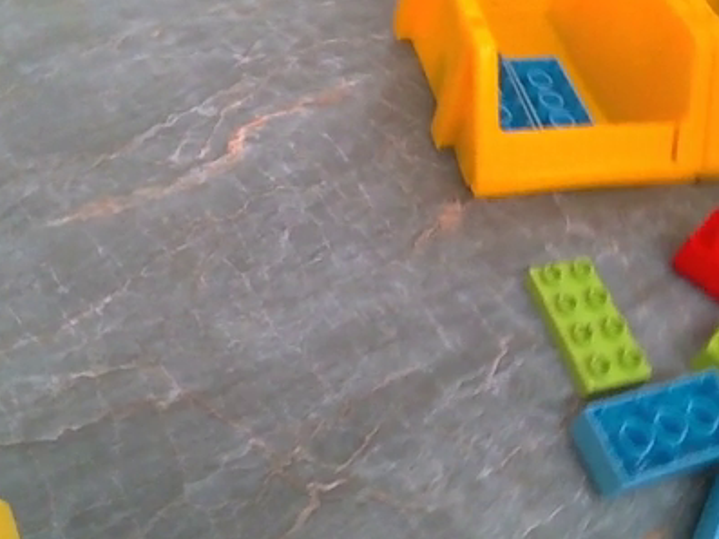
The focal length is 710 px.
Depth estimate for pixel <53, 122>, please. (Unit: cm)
Its depth is about 35.4cm.
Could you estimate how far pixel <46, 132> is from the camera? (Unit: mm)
Estimated at 349mm.
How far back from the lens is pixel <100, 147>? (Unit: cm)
The camera is 34.8cm from pixel <100, 147>.
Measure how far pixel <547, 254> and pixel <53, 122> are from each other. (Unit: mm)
It's about 253mm.
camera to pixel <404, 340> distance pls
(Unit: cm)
Estimated at 30.7cm.
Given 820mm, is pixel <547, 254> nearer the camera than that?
Yep
